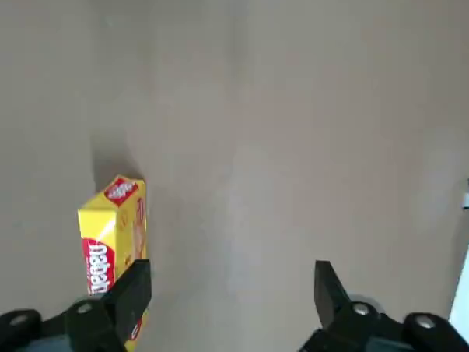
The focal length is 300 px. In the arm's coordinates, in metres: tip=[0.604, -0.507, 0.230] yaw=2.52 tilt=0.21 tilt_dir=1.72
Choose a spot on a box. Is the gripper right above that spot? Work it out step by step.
Box: pixel (113, 234)
Going straight down, the gripper lands at: (218, 159)
Gap right in the picture ≈ -0.107 m
Gap up in the picture ≈ -0.047 m
Picture right, in the arm's axes = (cos(yaw), sin(yaw)) = (cos(2.52), sin(2.52)) = (-0.813, 0.582)
Picture up, in the arm's axes = (-sin(yaw), cos(yaw)) = (-0.582, -0.813)
Move = gap right × picture right + gap up × picture up = -0.107 × (-0.813, 0.582) + (-0.047) × (-0.582, -0.813) = (0.114, -0.024) m
New position = tip + move = (0.604, -0.507) + (0.114, -0.024) = (0.718, -0.531) m
Distance to move = √(0.114² + (-0.024)²) = 0.116 m
Lined up (within 0.02 m)? 0.116 ≥ 0.02, so no
